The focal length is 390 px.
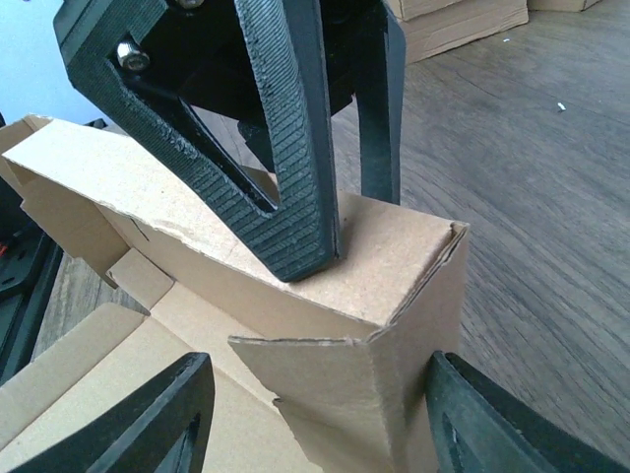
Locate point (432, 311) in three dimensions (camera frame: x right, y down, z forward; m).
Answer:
(0.026, 0.016, 0.084)

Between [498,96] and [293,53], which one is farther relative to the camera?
[498,96]

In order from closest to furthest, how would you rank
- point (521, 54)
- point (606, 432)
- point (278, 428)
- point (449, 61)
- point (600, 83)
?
point (606, 432), point (278, 428), point (600, 83), point (521, 54), point (449, 61)

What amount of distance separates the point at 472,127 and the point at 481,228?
13.2 centimetres

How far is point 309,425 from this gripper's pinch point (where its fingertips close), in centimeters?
2.8

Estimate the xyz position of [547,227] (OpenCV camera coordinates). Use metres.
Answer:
(0.148, -0.006, 0.240)

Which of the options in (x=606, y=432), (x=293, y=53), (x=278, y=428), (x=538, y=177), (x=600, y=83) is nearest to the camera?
(x=293, y=53)

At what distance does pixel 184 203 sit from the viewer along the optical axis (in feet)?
0.38

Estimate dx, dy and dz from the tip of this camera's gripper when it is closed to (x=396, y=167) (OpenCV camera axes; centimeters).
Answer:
(2.3, -5.5, 1.7)

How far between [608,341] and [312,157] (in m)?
0.19

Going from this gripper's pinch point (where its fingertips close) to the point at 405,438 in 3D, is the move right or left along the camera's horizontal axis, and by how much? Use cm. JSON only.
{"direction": "right", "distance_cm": 2.1}

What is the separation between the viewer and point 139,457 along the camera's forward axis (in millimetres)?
62

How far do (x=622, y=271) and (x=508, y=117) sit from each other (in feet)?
0.60

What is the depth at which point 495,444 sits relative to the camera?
64 millimetres

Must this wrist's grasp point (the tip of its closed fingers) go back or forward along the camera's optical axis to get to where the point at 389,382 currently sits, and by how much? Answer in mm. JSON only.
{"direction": "back", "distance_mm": 17}

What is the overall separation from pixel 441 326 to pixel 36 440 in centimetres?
24.2

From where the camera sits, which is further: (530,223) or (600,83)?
(600,83)

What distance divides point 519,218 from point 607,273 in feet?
0.20

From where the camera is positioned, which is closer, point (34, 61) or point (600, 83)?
point (600, 83)

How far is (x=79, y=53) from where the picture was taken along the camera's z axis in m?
0.09

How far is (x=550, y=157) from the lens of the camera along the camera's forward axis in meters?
0.29

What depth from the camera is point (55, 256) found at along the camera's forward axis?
35.7 cm

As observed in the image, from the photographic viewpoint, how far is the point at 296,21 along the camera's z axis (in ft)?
0.24

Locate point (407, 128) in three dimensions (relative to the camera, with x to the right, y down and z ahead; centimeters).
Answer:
(9.0, -10.4, 36.9)

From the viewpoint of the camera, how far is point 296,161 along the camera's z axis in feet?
0.25

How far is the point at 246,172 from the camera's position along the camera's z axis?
0.10m
